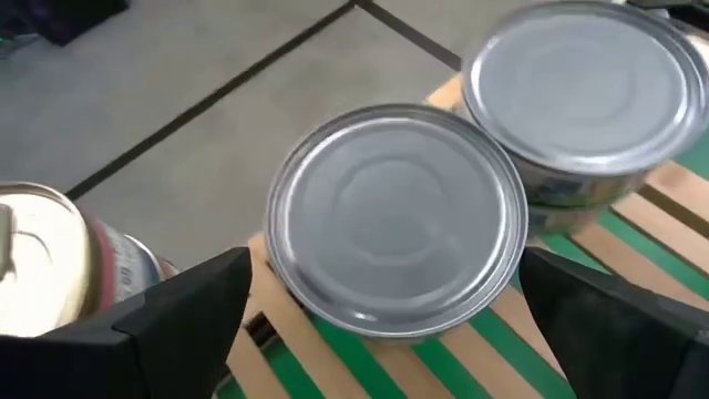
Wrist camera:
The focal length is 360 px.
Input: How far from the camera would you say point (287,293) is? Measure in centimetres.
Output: Looks like 17.9 centimetres.
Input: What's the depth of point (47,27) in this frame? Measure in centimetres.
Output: I'd say 194.1 centimetres.
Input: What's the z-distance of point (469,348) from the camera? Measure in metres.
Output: 0.157 metres or so.
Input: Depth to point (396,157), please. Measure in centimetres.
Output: Around 12.7 centimetres.
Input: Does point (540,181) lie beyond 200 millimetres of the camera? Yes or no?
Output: No.
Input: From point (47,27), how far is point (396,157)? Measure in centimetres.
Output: That's roughly 266.5 centimetres.
